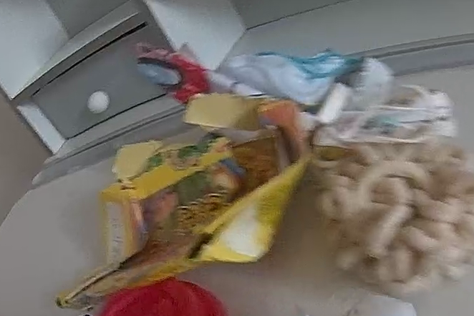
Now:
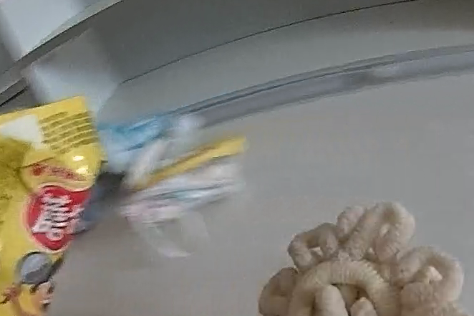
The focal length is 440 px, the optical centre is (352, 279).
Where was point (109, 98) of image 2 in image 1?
[235, 44]
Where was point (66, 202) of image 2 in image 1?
moved
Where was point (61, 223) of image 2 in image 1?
moved
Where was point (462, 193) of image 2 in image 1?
out of view
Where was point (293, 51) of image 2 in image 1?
[465, 7]
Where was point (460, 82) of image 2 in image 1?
out of view
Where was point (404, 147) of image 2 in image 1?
out of view
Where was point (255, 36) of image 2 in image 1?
out of view
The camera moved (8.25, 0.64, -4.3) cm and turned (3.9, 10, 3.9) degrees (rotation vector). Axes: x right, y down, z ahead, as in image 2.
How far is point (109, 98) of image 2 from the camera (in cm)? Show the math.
Match in image 1: (235, 44)
Lens distortion: too large to triangulate
Depth ≈ 45.8 cm
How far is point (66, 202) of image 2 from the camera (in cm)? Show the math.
Match in image 1: it moved, so can't triangulate
Depth ≈ 14.0 cm
